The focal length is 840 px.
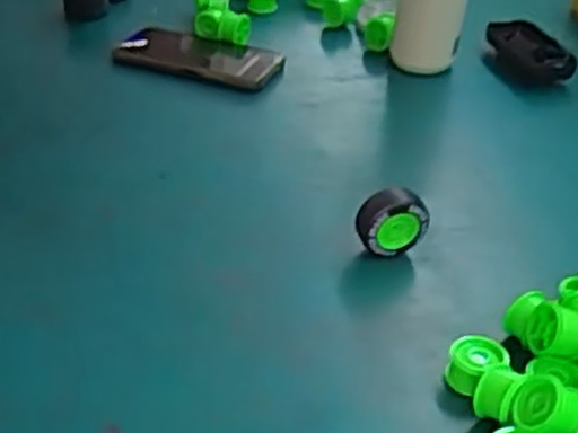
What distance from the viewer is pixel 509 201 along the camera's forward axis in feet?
2.377

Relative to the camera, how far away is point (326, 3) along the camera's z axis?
100.5 centimetres

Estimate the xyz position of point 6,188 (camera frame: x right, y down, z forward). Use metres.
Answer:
(-0.233, -0.023, 0.678)

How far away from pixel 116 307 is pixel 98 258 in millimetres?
58

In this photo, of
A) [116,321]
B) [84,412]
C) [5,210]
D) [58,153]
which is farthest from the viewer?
[58,153]

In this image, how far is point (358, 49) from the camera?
3.150 ft

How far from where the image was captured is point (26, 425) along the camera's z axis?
1.561 ft

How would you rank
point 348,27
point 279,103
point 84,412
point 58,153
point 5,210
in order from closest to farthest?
point 84,412 → point 5,210 → point 58,153 → point 279,103 → point 348,27

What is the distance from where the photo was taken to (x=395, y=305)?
22.98 inches

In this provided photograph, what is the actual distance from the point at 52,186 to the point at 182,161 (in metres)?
0.112

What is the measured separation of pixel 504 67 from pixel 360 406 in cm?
53.7

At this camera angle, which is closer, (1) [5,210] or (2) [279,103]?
(1) [5,210]

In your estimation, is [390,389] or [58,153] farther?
[58,153]

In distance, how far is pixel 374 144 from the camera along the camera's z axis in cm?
76.1

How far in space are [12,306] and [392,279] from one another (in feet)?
0.879

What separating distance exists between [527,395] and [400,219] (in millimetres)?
176

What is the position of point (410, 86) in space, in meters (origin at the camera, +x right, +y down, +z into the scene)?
(0.120, -0.129, 0.877)

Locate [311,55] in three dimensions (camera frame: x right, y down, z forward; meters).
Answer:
(0.022, -0.171, 0.935)

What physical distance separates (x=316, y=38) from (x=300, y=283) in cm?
44.4

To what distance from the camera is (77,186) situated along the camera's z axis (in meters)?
0.695

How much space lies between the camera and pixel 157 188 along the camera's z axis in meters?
0.695

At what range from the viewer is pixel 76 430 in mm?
475

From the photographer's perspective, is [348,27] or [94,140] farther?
[348,27]
